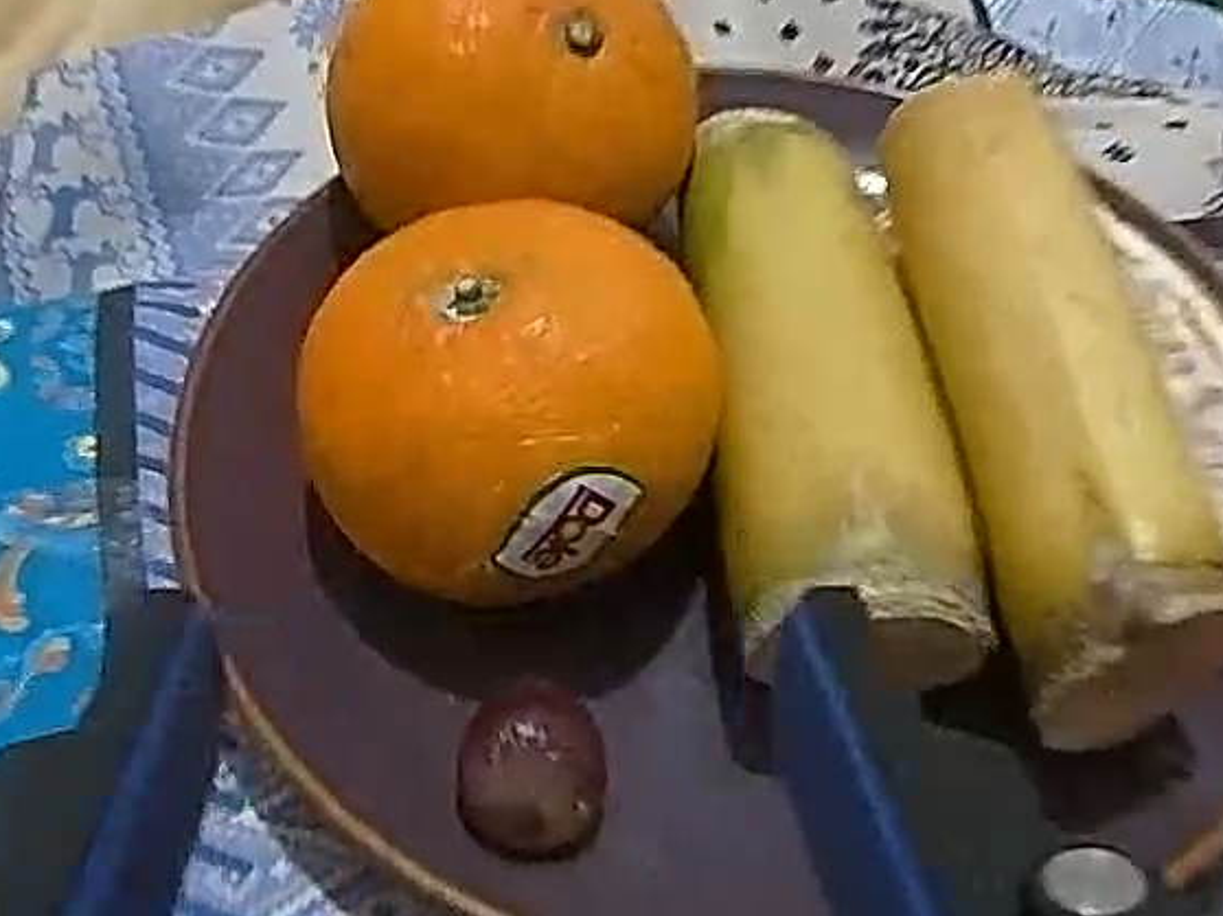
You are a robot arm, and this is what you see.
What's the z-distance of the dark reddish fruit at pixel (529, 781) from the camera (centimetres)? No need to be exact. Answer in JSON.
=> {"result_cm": 16}
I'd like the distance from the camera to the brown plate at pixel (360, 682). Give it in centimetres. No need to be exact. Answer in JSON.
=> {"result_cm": 19}
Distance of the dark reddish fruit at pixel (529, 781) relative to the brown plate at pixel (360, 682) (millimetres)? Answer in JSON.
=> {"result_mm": 34}
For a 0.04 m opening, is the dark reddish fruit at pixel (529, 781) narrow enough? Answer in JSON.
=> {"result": true}
